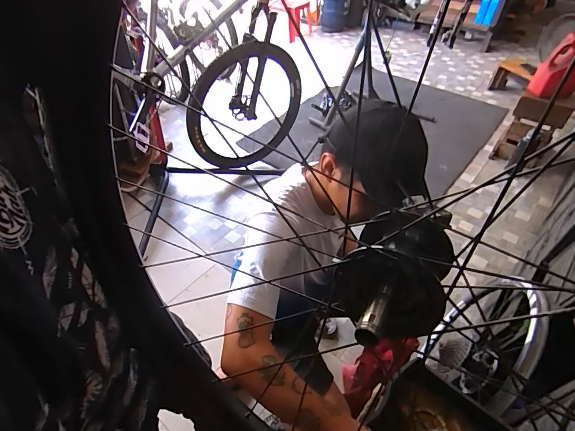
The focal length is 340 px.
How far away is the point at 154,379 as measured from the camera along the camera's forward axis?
18.15 inches

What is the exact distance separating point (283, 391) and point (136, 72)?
119.9cm

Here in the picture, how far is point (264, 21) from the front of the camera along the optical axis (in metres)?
1.62

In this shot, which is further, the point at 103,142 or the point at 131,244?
the point at 131,244

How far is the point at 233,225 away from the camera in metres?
1.79

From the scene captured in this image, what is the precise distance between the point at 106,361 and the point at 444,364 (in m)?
1.03

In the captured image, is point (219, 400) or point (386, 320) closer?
point (386, 320)

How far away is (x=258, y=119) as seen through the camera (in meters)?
2.16

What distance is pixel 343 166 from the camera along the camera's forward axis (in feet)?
2.25

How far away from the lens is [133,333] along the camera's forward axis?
42.3 cm

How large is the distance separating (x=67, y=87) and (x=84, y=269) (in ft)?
0.59

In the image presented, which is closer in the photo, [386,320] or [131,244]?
[386,320]

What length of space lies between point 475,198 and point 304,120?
3.939 feet

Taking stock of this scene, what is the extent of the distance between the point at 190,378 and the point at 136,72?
3.892 feet

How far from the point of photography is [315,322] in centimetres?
110.7

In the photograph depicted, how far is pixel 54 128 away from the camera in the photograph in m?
0.33

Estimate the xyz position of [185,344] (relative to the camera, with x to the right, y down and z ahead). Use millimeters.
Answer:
(-129, 162, 423)

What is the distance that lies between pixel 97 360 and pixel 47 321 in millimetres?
110

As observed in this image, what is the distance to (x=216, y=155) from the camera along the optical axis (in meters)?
1.93

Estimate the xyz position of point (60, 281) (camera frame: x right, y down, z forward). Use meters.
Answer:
(-0.203, 0.059, 0.290)

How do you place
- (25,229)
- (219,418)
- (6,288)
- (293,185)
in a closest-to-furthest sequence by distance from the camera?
1. (6,288)
2. (25,229)
3. (219,418)
4. (293,185)

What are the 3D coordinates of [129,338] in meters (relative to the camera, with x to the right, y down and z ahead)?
(-0.205, 0.158, 0.426)

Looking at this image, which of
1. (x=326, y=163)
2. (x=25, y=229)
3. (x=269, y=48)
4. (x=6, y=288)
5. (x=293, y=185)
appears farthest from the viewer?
(x=269, y=48)
